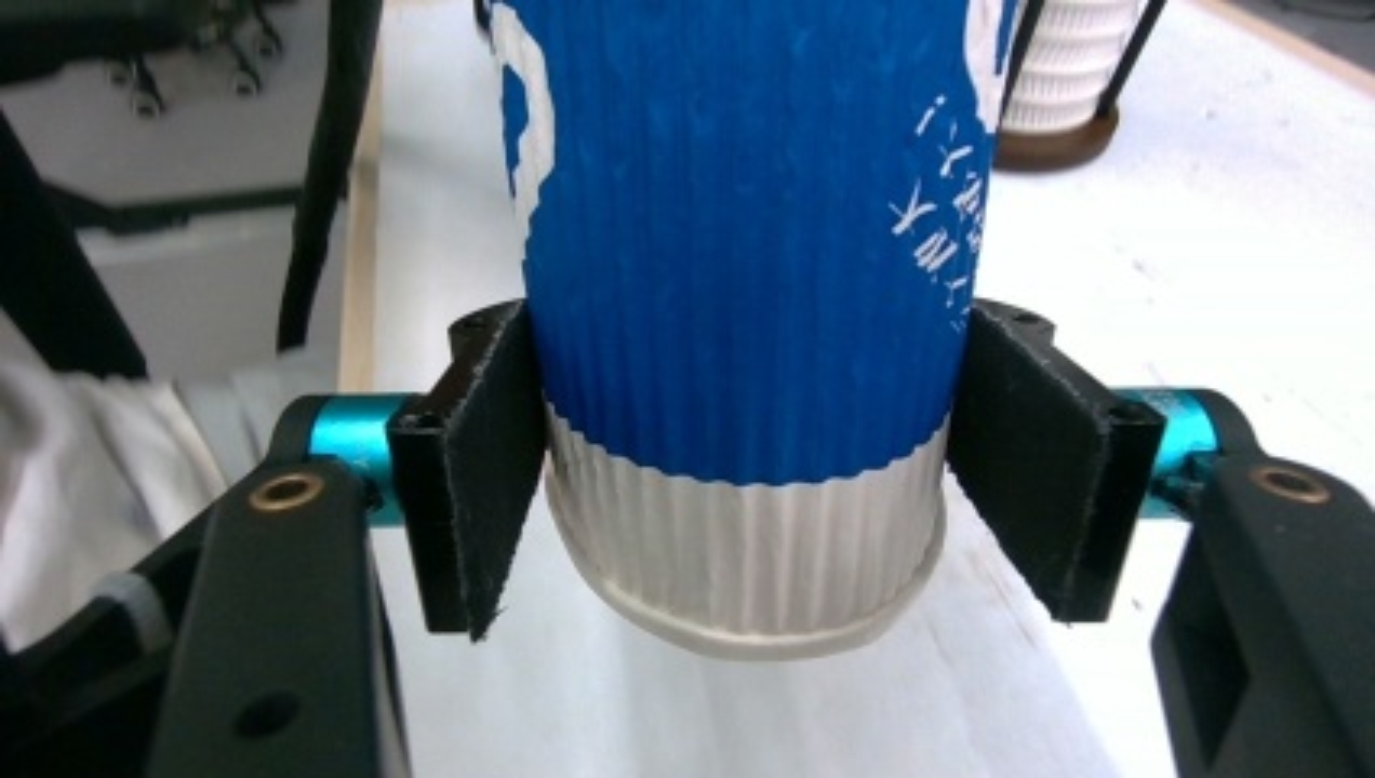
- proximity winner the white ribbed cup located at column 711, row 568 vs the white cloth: The white ribbed cup.
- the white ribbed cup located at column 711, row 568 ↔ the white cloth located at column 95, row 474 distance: 27.4 centimetres.
